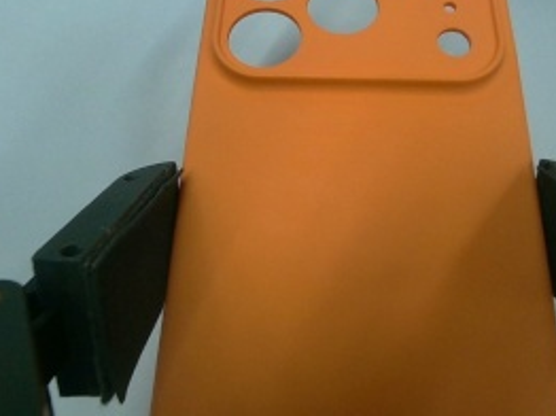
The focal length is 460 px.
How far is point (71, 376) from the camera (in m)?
0.062
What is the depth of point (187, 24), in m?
0.168
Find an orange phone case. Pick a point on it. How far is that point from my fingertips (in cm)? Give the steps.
Where the fingertips would meet: pixel (347, 192), depth ≈ 11.4 cm
Orange phone case: pixel (359, 293), depth ≈ 8.0 cm
Ahead = object depth - fingertip depth = 8.0 - 11.4 = -3.4 cm
Right of the fingertips ≈ -0.1 cm
Down from the fingertips ≈ 1.5 cm
Straight-line distance = sqrt(ahead^2 + right^2 + down^2) = sqrt((-3.4)^2 + (-0.1)^2 + 1.5^2) = 3.7 cm
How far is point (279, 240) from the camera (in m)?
0.083
